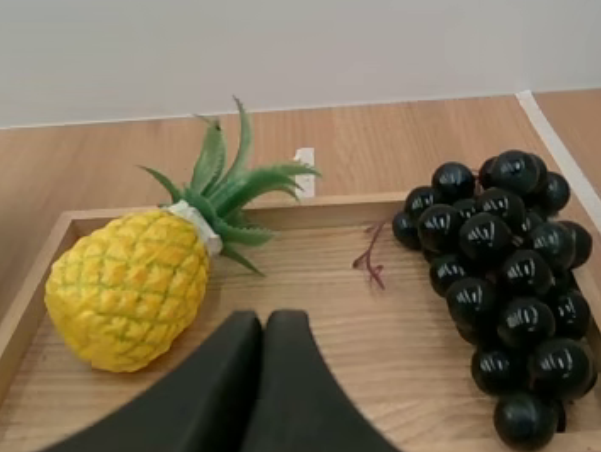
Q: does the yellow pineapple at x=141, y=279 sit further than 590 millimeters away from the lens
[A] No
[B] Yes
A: [A] No
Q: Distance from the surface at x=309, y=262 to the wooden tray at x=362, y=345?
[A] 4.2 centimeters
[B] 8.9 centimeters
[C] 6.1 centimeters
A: [C] 6.1 centimeters
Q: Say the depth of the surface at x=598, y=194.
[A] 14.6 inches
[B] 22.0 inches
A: [A] 14.6 inches
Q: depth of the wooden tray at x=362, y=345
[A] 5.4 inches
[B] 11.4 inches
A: [B] 11.4 inches
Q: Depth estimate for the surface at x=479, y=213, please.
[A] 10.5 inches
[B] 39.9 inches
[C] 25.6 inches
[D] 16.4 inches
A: [A] 10.5 inches
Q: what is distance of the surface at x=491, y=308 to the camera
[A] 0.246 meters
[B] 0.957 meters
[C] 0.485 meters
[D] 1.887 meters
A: [A] 0.246 meters
